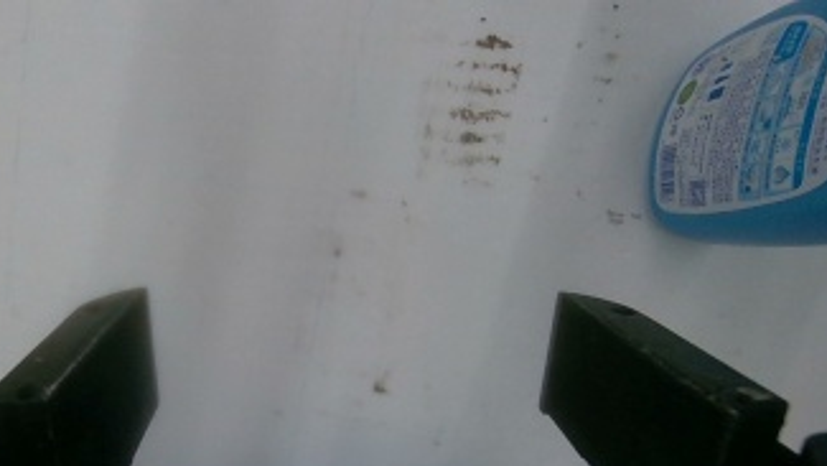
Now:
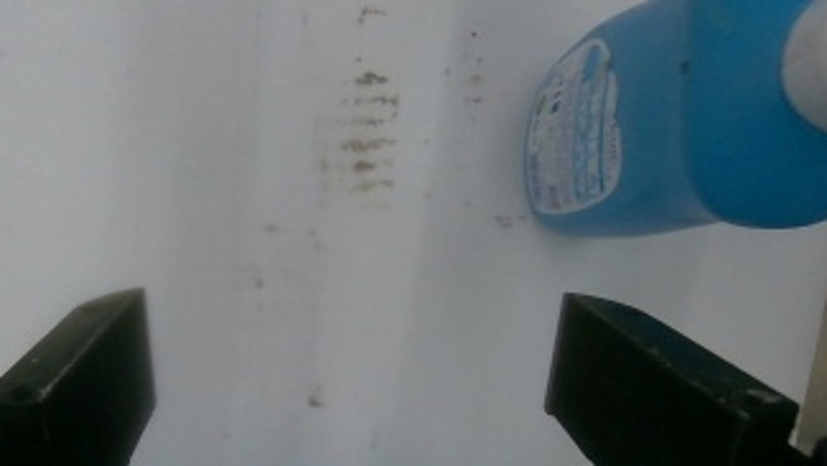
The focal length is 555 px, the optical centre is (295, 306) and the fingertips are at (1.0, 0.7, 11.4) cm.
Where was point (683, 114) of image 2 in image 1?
out of view
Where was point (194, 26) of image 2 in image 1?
out of view
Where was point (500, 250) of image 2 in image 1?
[606, 248]
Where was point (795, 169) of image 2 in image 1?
out of view
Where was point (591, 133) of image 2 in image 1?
[788, 120]
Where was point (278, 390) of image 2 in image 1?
[342, 371]
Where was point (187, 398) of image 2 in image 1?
[240, 369]
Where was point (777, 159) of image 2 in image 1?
out of view
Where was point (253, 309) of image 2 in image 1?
[327, 280]
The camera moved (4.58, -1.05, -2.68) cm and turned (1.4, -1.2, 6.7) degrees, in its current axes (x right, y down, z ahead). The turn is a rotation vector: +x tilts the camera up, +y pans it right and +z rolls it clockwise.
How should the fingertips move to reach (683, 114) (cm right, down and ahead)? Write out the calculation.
Match in image 1: out of view, so can't triangulate
Estimated depth ≈ 14.2 cm
Right of the camera = (x - centre x) * depth / focal length = (683 - 295) * 14.2 / 555 = 9.9 cm
Down from the camera = (y - centre y) * depth / focal length = (114 - 306) * 14.2 / 555 = -4.9 cm
From the fingertips = (right, down, depth) - fingertips = (9.9, -4.9, 14.2) - (1.0, 0.7, 11.4) = (8.9, -5.6, 2.8) cm
Between the fingers? no
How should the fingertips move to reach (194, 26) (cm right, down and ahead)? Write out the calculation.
Match in image 1: out of view, so can't triangulate
Estimated depth ≈ 30.1 cm
Right of the camera = (x - centre x) * depth / focal length = (194 - 295) * 30.1 / 555 = -5.5 cm
Down from the camera = (y - centre y) * depth / focal length = (26 - 306) * 30.1 / 555 = -15.2 cm
From the fingertips = (right, down, depth) - fingertips = (-5.5, -15.2, 30.1) - (1.0, 0.7, 11.4) = (-6.5, -15.9, 18.7) cm
Between the fingers? no
